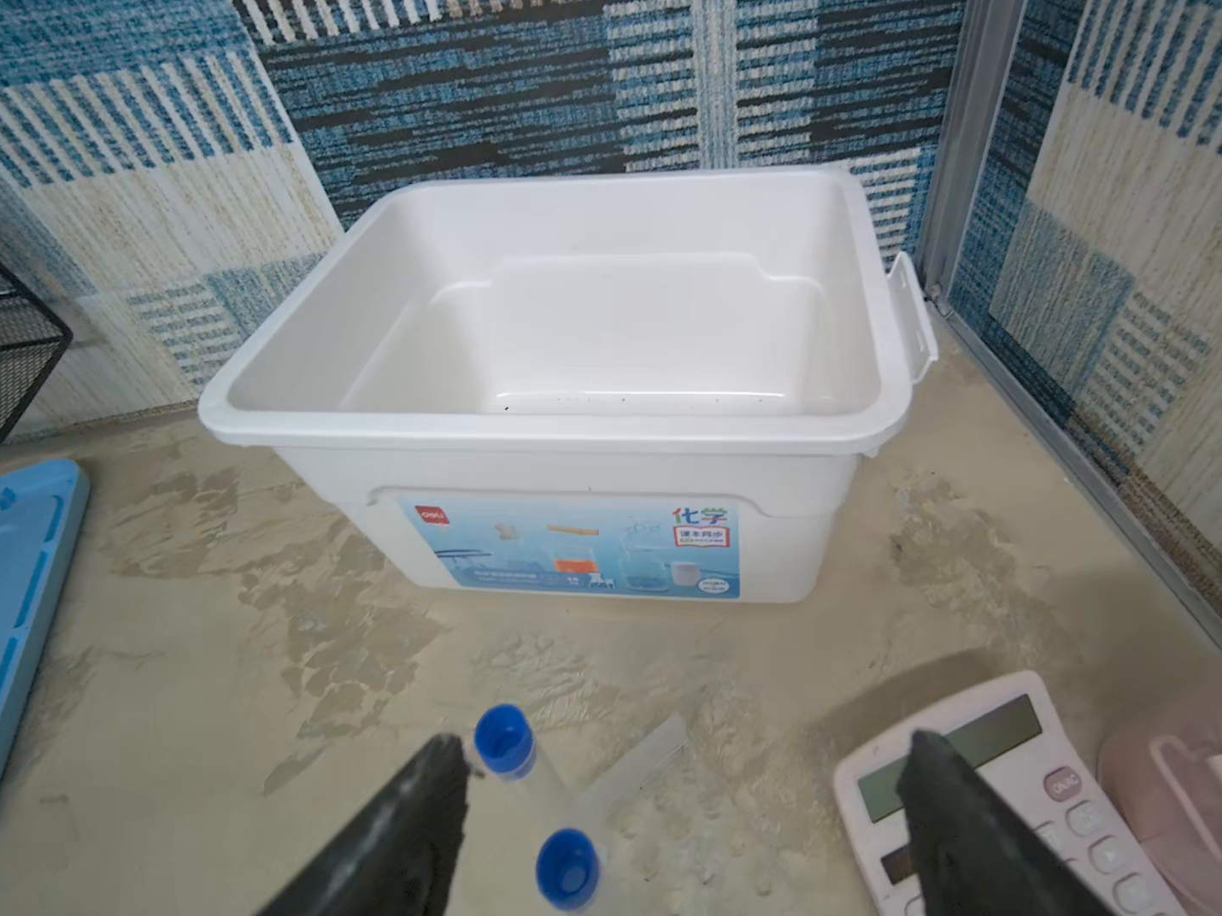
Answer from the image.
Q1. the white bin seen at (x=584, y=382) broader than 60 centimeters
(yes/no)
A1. no

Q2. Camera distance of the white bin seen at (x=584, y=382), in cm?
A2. I'd say 49.4 centimeters.

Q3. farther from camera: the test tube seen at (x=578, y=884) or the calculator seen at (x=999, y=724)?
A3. Farther: the calculator

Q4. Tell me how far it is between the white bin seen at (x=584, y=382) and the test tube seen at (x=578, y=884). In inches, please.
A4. My estimate is 15.1 inches.

